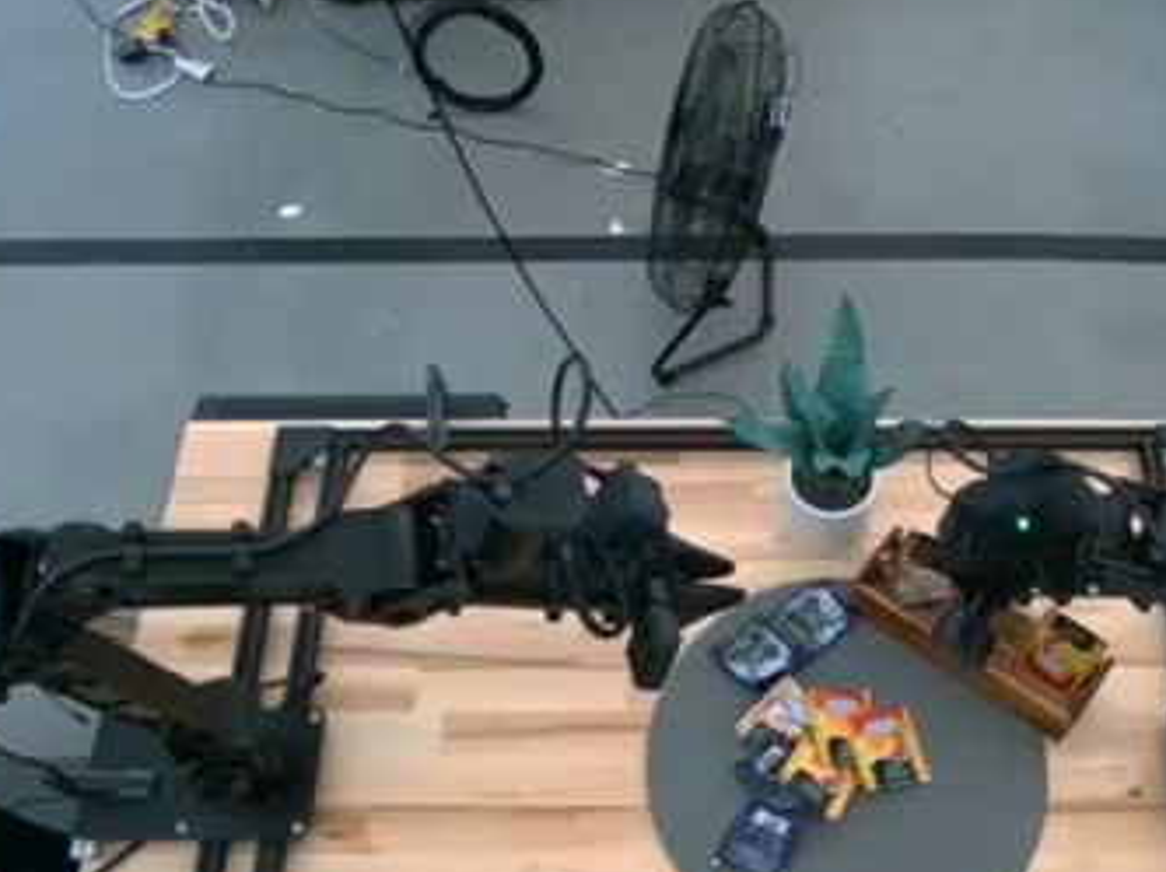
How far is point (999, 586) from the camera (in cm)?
90.9
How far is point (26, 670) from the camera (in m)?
0.68
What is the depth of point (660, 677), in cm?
76.2
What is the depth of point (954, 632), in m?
0.89
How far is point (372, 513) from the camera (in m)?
0.73
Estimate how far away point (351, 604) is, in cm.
71.8
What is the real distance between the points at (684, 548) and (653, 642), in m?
0.12
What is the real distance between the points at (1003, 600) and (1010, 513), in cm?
15.2
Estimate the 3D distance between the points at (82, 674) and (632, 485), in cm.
39.2
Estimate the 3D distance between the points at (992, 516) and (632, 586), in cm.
29.5
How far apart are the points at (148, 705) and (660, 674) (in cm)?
38.2
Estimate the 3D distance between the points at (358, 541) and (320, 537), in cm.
2.4
